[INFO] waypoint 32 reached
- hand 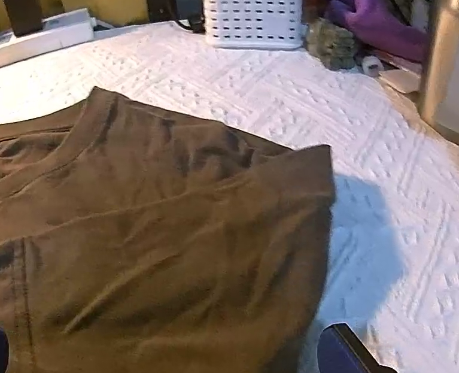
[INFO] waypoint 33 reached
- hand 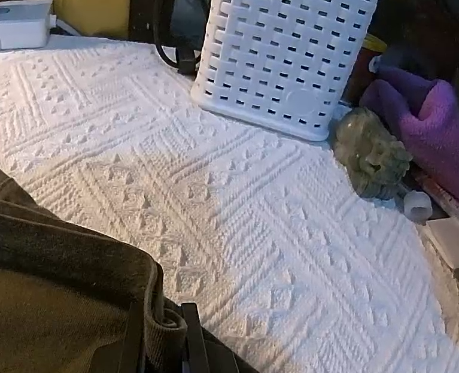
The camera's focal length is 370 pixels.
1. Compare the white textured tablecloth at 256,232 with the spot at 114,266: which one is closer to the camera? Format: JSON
{"answer": "spot at 114,266"}
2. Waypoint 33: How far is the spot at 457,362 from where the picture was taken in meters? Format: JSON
{"answer_m": 0.147}
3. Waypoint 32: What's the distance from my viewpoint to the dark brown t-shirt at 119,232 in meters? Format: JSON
{"answer_m": 0.177}
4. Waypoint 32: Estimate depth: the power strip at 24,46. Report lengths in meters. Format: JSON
{"answer_m": 0.359}
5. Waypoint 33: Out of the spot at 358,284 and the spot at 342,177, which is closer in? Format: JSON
{"answer": "spot at 358,284"}
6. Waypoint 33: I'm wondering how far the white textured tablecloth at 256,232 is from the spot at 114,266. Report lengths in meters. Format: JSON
{"answer_m": 0.075}
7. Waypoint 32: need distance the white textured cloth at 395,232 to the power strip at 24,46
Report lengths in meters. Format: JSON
{"answer_m": 0.412}
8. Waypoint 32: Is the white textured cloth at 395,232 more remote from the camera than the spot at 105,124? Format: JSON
{"answer": false}
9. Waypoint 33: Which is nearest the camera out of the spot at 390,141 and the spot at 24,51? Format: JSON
{"answer": "spot at 390,141"}
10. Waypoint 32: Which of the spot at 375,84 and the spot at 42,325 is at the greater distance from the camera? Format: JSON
{"answer": "spot at 375,84"}
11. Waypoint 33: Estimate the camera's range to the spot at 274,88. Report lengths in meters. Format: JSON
{"answer_m": 0.225}
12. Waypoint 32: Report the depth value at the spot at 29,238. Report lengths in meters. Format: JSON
{"answer_m": 0.175}
